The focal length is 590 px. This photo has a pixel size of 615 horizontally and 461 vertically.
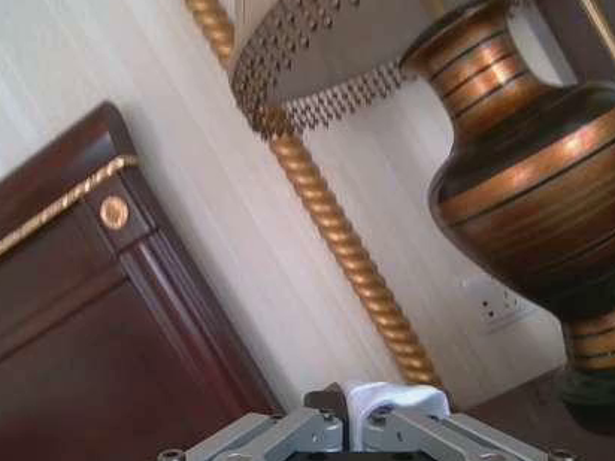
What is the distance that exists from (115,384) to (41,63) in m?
0.557

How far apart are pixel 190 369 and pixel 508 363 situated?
1.618 ft

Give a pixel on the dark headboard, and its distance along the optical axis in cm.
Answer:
[26, 354], 95.5 cm

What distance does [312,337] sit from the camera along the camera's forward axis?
94.0cm

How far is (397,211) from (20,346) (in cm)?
65.4

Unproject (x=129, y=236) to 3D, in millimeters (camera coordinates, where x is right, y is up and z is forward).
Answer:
(-270, -10, 893)

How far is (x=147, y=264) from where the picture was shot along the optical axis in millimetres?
896

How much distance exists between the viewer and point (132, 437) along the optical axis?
926 millimetres

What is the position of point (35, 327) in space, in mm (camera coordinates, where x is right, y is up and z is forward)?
(-441, -158, 943)

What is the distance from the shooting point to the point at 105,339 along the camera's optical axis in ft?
3.040

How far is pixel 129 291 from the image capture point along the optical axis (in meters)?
0.908

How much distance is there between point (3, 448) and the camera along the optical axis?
3.178ft

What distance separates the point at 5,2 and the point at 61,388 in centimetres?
66.5

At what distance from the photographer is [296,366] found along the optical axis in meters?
0.947

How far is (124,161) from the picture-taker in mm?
895
